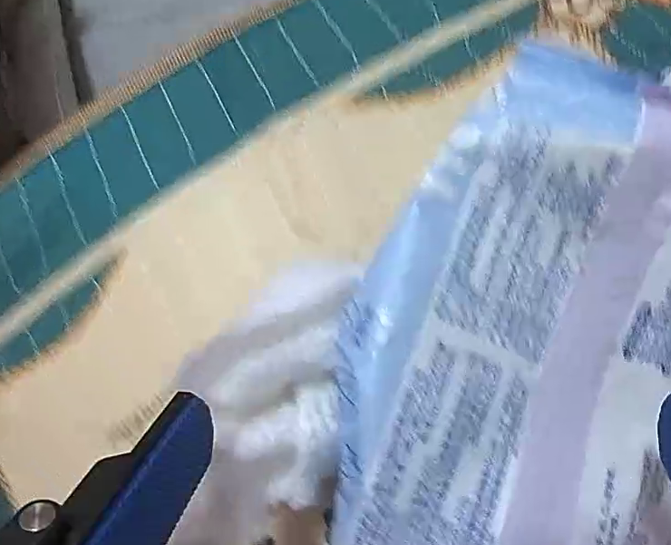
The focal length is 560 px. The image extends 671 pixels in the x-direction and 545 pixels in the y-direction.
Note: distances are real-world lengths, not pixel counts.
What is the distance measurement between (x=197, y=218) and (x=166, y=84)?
6.5cm

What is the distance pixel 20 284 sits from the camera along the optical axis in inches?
8.06

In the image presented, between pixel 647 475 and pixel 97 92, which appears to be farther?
pixel 97 92

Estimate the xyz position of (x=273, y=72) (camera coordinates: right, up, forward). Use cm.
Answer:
(-2.7, 7.9, 21.2)

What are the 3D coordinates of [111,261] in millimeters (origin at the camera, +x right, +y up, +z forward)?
(-86, 3, 202)

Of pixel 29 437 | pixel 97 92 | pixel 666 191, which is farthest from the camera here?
pixel 97 92

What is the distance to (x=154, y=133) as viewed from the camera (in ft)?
0.701

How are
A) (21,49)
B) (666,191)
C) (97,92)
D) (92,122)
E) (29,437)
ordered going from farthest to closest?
1. (97,92)
2. (21,49)
3. (92,122)
4. (29,437)
5. (666,191)

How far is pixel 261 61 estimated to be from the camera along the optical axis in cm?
21.5

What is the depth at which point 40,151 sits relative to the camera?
0.218 meters

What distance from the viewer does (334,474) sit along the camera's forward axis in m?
0.128

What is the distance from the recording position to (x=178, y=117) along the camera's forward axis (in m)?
0.214

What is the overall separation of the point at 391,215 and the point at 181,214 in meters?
0.078

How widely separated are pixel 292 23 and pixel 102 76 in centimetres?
43.1

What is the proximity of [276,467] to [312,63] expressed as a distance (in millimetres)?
152

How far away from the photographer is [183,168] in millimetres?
207

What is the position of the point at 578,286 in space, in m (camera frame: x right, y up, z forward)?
(0.060, -0.004, 0.130)

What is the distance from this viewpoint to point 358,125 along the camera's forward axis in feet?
0.653

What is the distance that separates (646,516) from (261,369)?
0.347 ft

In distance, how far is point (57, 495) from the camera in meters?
0.180

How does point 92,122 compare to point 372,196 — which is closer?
point 372,196

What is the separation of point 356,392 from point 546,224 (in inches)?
2.42

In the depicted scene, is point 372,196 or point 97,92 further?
point 97,92
